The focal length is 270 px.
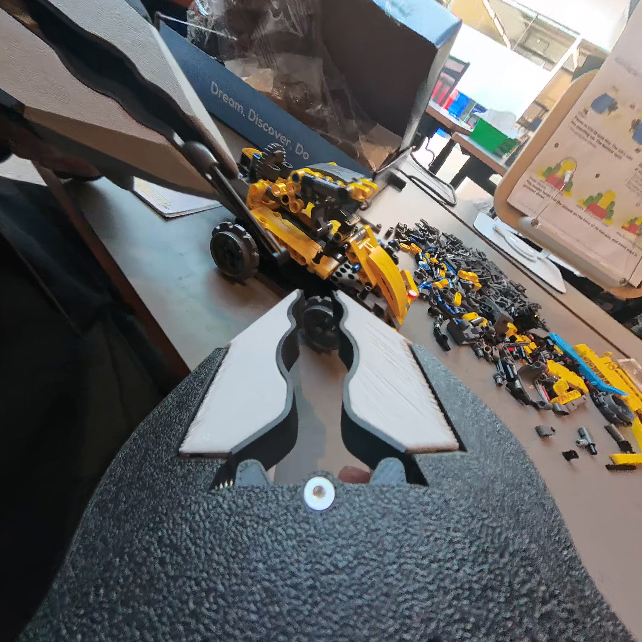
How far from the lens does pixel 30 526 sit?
14.3 cm

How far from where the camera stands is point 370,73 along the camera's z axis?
0.329 meters

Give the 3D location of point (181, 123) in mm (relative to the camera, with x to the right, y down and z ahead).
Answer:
(-58, -82, 112)

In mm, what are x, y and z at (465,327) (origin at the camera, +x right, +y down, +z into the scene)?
(139, 7, 258)

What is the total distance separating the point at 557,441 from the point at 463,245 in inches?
13.02

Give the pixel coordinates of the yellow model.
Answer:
(305, 215)

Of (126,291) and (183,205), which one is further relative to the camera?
(183,205)

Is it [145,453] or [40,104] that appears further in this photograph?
[40,104]

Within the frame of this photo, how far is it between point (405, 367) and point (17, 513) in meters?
0.210

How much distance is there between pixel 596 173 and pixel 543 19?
22.310 feet

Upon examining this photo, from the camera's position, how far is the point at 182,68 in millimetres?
337

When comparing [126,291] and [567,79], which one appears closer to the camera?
[126,291]

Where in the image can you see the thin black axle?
(243, 205)

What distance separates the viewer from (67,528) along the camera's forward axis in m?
0.155

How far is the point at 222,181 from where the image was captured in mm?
115

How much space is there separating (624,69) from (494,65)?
6380mm

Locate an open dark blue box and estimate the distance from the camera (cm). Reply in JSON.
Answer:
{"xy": [264, 121], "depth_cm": 33.3}

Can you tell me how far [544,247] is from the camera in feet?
1.536

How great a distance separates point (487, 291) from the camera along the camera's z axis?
0.363 m

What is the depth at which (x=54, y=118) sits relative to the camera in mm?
95

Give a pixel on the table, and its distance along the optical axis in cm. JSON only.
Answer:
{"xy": [167, 278], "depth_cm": 17.7}
